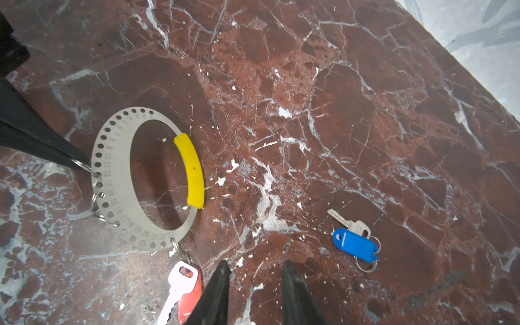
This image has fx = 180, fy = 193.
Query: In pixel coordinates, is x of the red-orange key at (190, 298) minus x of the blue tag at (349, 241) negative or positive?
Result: negative
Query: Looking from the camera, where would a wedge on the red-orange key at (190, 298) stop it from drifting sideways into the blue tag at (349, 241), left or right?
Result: right
